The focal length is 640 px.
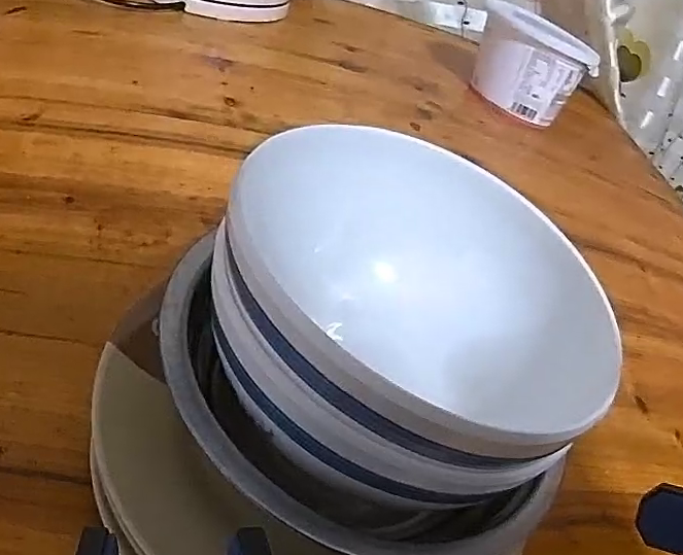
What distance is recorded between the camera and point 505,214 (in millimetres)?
199

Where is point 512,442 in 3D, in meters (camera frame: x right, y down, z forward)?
(0.036, 0.032, 0.124)

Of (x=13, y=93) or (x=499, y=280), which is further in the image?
(x=13, y=93)

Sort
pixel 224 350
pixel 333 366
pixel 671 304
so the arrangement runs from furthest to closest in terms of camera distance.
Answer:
1. pixel 671 304
2. pixel 224 350
3. pixel 333 366

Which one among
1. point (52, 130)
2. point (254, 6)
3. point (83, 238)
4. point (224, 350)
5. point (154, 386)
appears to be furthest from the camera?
point (254, 6)

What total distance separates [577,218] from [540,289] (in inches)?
11.82

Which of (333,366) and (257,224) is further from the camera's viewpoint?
(257,224)

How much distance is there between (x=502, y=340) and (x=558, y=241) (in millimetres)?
38

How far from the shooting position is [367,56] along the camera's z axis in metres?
0.560

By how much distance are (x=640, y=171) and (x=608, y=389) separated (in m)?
0.569

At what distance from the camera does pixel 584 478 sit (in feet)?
0.875

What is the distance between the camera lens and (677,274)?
18.56 inches

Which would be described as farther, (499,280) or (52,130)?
(52,130)

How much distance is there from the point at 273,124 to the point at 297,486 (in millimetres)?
295

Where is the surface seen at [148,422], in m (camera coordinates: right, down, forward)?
(-0.055, 0.041, 0.172)

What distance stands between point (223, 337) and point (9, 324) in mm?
125

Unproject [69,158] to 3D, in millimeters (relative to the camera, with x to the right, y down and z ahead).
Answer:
(-137, -66, 305)

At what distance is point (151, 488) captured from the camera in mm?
156

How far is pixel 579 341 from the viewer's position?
0.558 feet

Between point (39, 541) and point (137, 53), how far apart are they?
364 mm

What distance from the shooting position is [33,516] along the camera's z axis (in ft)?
0.548

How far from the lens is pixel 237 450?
13.9 centimetres

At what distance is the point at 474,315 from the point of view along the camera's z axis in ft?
0.618
